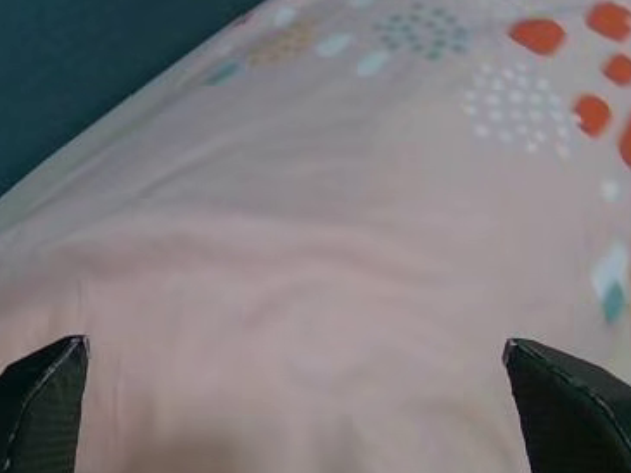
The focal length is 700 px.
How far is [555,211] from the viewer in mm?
359

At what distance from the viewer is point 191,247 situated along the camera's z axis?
338 mm

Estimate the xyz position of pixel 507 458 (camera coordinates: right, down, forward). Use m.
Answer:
(0.084, 0.098, 0.316)

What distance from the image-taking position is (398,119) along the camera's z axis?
37.9cm

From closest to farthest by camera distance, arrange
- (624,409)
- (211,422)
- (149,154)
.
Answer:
1. (624,409)
2. (211,422)
3. (149,154)

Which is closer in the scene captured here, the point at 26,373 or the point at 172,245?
the point at 26,373

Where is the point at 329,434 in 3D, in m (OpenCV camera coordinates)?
(0.005, 0.081, 0.288)

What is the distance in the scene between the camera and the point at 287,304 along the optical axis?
0.32 meters

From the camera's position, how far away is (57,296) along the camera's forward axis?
35.0 cm

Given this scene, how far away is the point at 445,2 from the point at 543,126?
4.57 inches

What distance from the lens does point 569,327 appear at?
349mm

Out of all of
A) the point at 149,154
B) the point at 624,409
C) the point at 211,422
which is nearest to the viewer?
the point at 624,409

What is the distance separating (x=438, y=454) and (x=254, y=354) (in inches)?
3.44

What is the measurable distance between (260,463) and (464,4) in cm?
30.1

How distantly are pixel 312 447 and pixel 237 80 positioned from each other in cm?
25.5

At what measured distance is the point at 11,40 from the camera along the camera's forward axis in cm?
57.9

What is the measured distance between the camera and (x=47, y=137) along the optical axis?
0.64m

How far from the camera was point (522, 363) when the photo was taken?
114 millimetres

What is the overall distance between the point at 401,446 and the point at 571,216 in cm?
14.9

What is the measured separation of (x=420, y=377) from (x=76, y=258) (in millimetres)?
186

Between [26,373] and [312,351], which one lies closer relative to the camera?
[26,373]

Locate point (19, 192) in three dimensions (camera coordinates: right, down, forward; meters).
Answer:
(-0.267, -0.040, 0.612)
